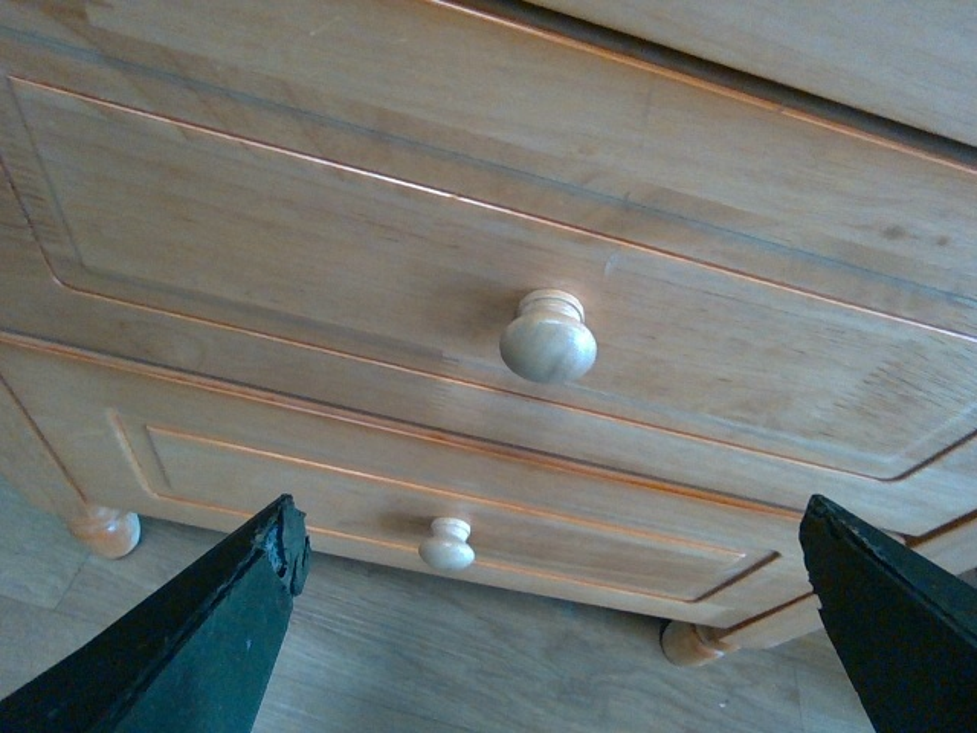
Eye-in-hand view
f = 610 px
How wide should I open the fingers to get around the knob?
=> 0.024 m
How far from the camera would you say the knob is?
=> 0.155 m
